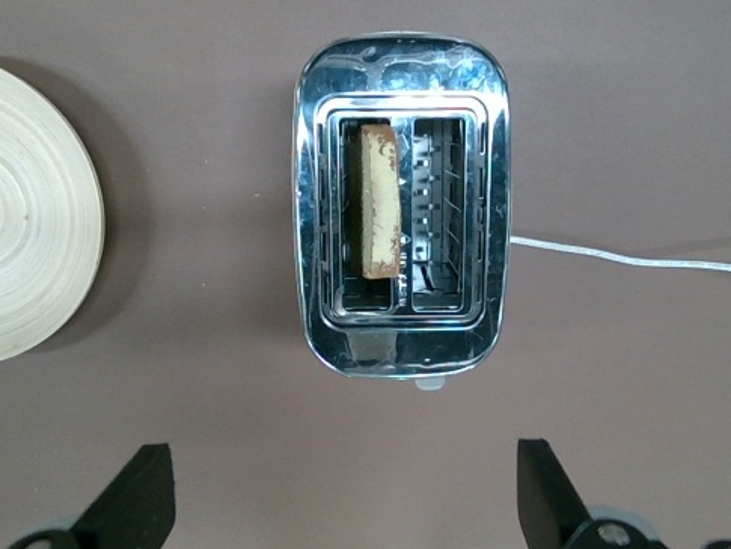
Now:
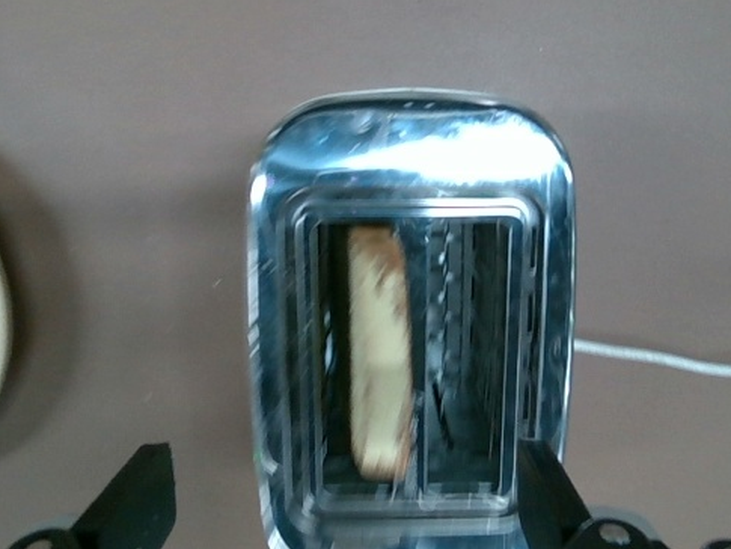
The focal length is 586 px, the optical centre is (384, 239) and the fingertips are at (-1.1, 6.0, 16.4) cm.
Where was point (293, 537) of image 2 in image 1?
[323, 332]
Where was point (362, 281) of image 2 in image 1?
[370, 147]
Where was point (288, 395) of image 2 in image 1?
[321, 237]
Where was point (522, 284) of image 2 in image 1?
[475, 162]
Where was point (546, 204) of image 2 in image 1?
[490, 106]
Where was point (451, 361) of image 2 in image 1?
[433, 239]
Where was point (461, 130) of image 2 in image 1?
[434, 57]
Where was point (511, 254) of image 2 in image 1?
[467, 139]
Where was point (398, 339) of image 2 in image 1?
[392, 181]
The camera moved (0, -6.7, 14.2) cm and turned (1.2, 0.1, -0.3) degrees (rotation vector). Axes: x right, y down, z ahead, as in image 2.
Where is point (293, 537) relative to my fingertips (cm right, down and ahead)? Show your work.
Match in image 1: (323, 332)
Lens distortion: small
With the camera's turn undone = (323, 332) rotated by (-1.2, -0.1, 0.3) degrees = (321, 344)
Shift in y = 344 - 537 = -193 px
Pixels from centre = 344 - 239 = 105 px
Depth = (focal length * move down - pixels from centre * move ahead) / shift = (586 * (-6.7) - 105 * 14.2) / (-193) = (-3926.2 - 1491) / (-193) = -5417.2 / (-193) = 28.1 cm
Right of the camera ~ -4.4 cm
Down from the camera ~ 14.5 cm
Offset = (right, down, depth) - fingertips = (-4.4, 14.5, 28.1) - (-1.1, 6.0, 16.4) = (-3.3, 8.5, 11.7) cm
Would closing now pinch that exact spot? no
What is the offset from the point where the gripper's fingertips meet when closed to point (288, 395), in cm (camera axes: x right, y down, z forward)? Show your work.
Match in image 1: (321, 237)
Lens distortion: small
With the camera's turn undone = (321, 237) rotated by (-1.2, -0.1, 0.3) degrees = (320, 249)
Shift in y = 249 - 395 = -146 px
Pixels from centre = 249 - 239 = 10 px
Depth = (focal length * move down - pixels from centre * move ahead) / shift = (586 * (-6.7) - 10 * 14.2) / (-146) = (-3926.2 - 142) / (-146) = -4068.2 / (-146) = 27.9 cm
Right of the camera = (x - centre x) * depth / focal length = (288 - 384) * 27.9 / 586 = -4.6 cm
Down from the camera = (y - centre y) * depth / focal length = (395 - 239) * 27.9 / 586 = 7.4 cm
Offset = (right, down, depth) - fingertips = (-4.6, 7.4, 27.9) - (-1.1, 6.0, 16.4) = (-3.5, 1.4, 11.5) cm
Would closing now pinch that exact spot? no
